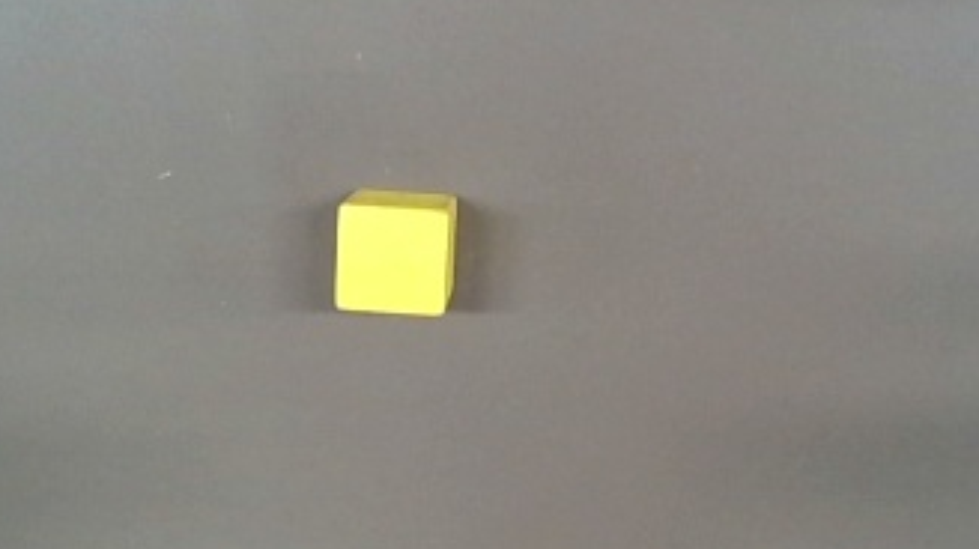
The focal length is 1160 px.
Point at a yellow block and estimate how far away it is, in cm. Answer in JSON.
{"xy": [395, 258], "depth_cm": 51.7}
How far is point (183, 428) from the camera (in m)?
0.593
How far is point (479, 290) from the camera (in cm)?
57.3
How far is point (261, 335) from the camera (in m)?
0.581
